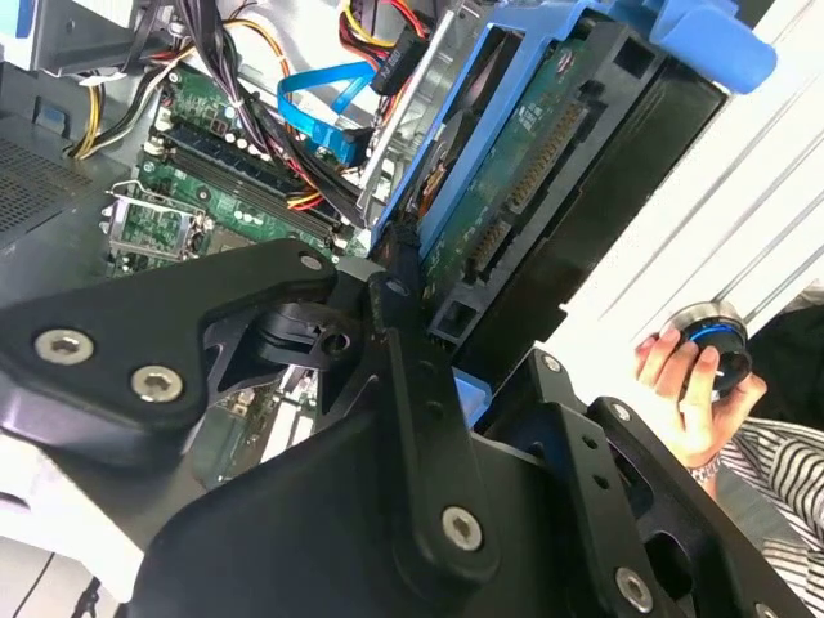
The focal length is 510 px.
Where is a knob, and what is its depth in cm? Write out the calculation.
Location: (713, 325)
Edges: (690, 307), (745, 376)
Size in pixels = sqrt((745 - 690)**2 + (376 - 307)**2) = 88 px
Real size ~ 7.3 cm
Distance from the camera = focal length * real size / size in pixels = 510 * 7.3 / 88 = 42.3 cm
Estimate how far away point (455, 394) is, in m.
0.086
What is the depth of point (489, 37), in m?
0.160
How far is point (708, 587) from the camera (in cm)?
8.4
